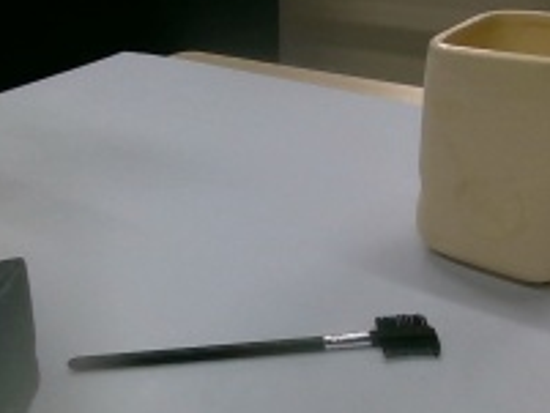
The distance from the camera to the cup at column 532, row 143 is 25 cm.
Looking through the camera, the black brow brush at column 253, row 348 is about 26 cm away.
Relative to the camera, pixel column 409, row 345 sits at a depth of 26 cm.
